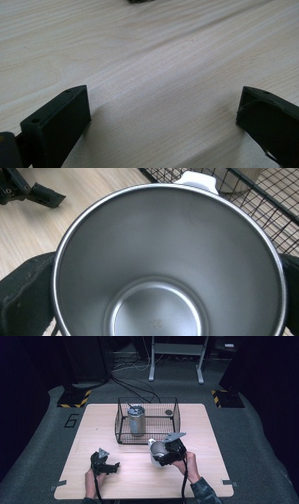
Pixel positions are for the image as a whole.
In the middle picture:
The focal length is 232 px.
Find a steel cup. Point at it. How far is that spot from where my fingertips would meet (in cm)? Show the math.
Where the fingertips would meet: pixel (162, 259), depth ≈ 11.2 cm
Steel cup: pixel (169, 289), depth ≈ 11.9 cm
Forward = object depth - fingertip depth = 11.9 - 11.2 = 0.7 cm
Right of the fingertips ≈ 0.4 cm
Down from the fingertips ≈ 1.6 cm
Straight-line distance = √(forward² + right² + down²) = √(0.7² + 0.4² + 1.6²) = 1.8 cm
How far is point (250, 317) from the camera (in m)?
0.089
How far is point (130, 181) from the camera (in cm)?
32.5
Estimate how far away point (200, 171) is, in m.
0.296
